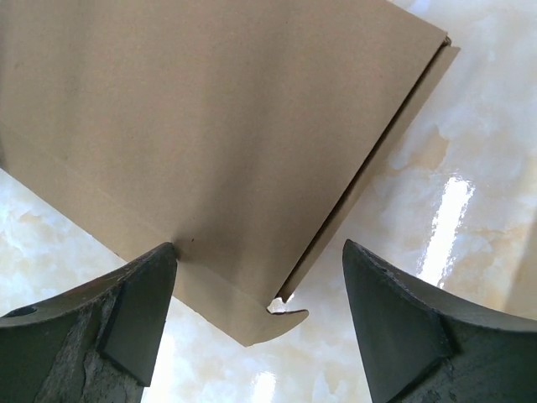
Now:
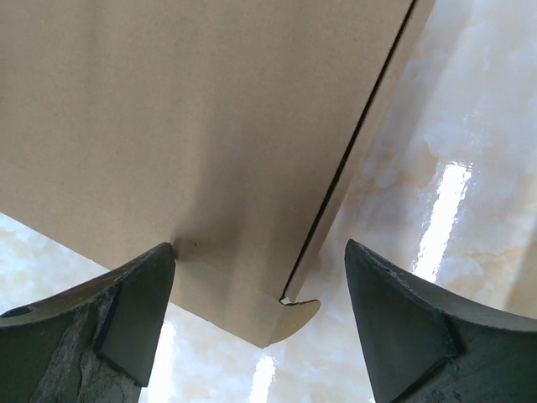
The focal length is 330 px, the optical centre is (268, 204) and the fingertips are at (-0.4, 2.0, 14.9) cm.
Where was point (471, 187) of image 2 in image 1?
[480, 168]
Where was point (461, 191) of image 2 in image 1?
[471, 172]
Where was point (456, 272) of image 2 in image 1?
[466, 249]
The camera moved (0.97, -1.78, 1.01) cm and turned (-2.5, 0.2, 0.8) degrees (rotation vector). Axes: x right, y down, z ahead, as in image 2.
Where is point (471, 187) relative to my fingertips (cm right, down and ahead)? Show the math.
Same point in image 1: (480, 168)
Lens distortion: small
Without the rotation = (480, 168) rotated by (2.5, -0.2, -0.8) degrees = (479, 150)
Disparity in y = 150 - 187 = -37 px
Pixels from centre = 150 - 204 = -54 px
Depth = (focal length * move down - pixels from centre * move ahead) / disparity = (330 * (-1.78) - (-54) * 1.01) / (-37) = (-587.4 - (-54.54)) / (-37) = -532.86 / (-37) = 14.4 cm
Right of the camera = (x - centre x) * depth / focal length = (471 - 268) * 14.4 / 330 = 8.9 cm
Down from the camera = (y - centre y) * depth / focal length = (187 - 204) * 14.4 / 330 = -0.7 cm
From the fingertips = (right, down, depth) - fingertips = (8.9, -0.7, 14.4) - (-0.4, 2.0, 14.9) = (9.3, -2.7, -0.5) cm
Would the fingertips close on that exact spot? no
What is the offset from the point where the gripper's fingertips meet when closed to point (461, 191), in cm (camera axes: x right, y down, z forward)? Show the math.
Same point in image 1: (471, 172)
Lens distortion: small
Without the rotation = (471, 172) rotated by (2.5, -0.2, -0.8) degrees = (470, 155)
Disparity in y = 155 - 191 = -36 px
Pixels from centre = 155 - 204 = -49 px
Depth = (focal length * move down - pixels from centre * move ahead) / disparity = (330 * (-1.78) - (-49) * 1.01) / (-36) = (-587.4 - (-49.49)) / (-36) = -537.91 / (-36) = 14.9 cm
Right of the camera = (x - centre x) * depth / focal length = (461 - 268) * 14.9 / 330 = 8.7 cm
Down from the camera = (y - centre y) * depth / focal length = (191 - 204) * 14.9 / 330 = -0.6 cm
From the fingertips = (right, down, depth) - fingertips = (8.7, -0.6, 14.9) - (-0.4, 2.0, 14.9) = (9.1, -2.6, 0.0) cm
Would the fingertips close on that exact spot? no
